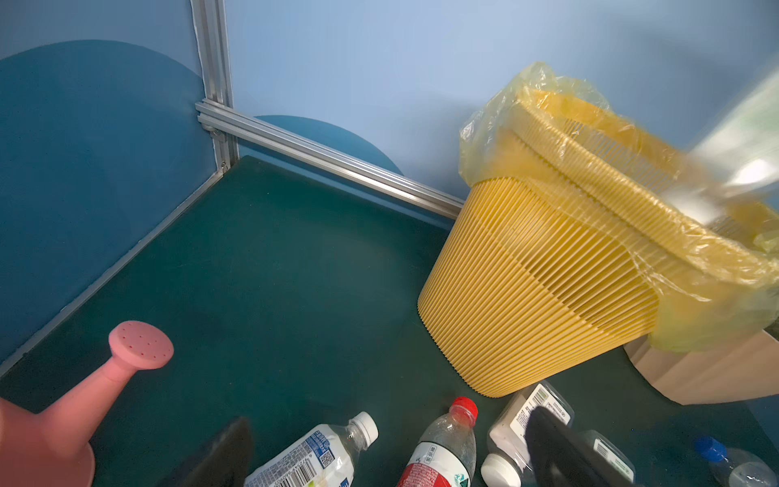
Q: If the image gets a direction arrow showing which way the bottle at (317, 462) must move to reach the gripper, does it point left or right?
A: right
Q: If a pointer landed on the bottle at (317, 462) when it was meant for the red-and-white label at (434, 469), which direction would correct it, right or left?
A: right
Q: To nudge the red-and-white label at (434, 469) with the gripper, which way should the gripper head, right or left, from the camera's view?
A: right
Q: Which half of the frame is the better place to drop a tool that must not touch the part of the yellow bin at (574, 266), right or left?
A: left
